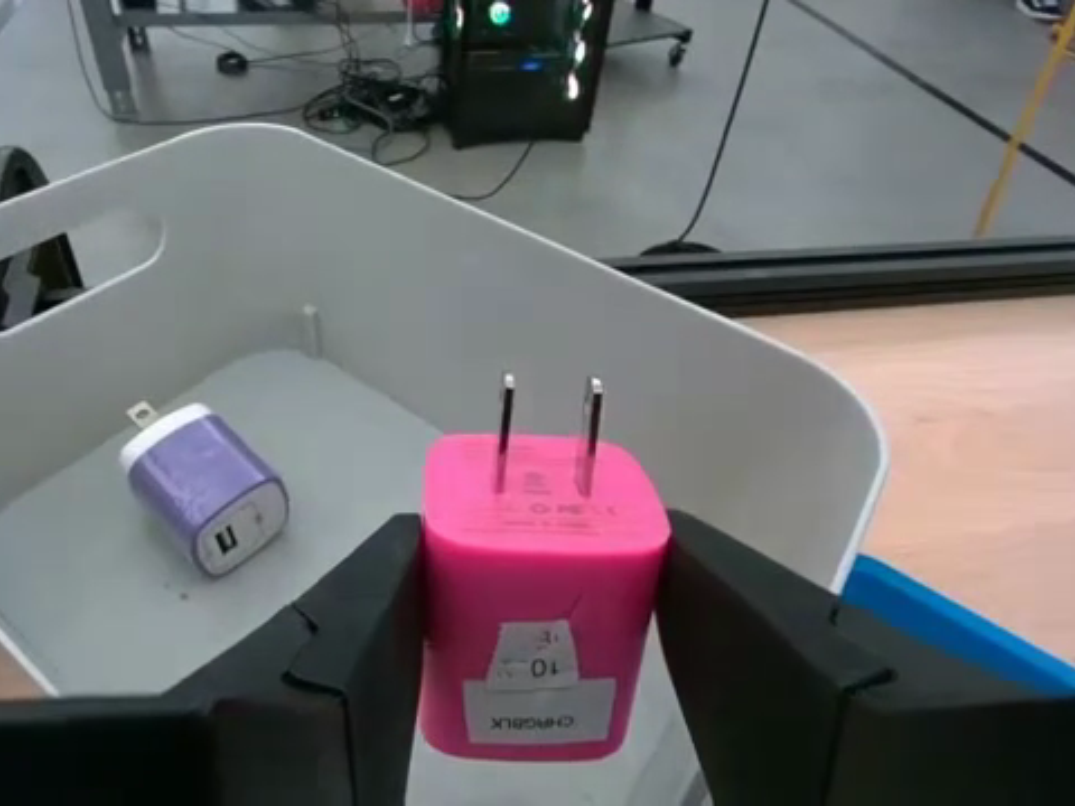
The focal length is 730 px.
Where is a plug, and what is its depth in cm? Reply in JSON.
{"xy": [204, 482], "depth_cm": 18.7}
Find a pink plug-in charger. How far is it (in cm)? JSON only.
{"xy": [543, 511], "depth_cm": 10.2}
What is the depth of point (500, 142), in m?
2.320
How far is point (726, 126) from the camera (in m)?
2.461
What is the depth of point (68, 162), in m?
2.082
